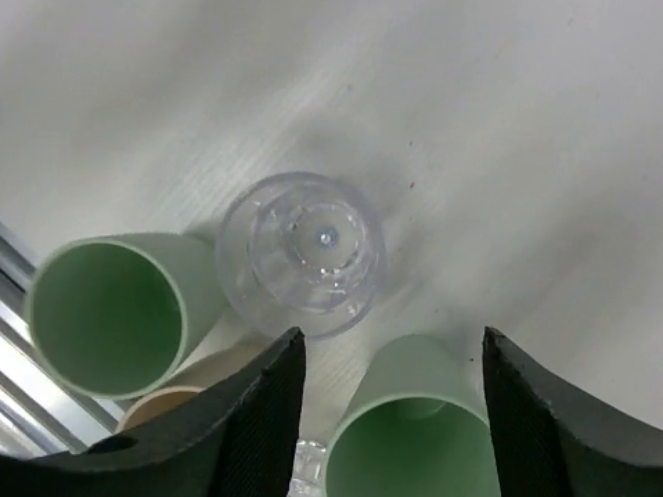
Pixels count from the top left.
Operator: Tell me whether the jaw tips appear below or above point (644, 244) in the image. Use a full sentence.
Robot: In the image, the jaw tips are below point (644, 244).
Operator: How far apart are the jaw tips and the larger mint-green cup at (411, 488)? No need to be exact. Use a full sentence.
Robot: From the end effector fingertips to the larger mint-green cup at (411, 488) it is 0.18 meters.
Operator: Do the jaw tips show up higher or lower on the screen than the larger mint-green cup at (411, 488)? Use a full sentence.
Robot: The jaw tips are higher in the camera image.
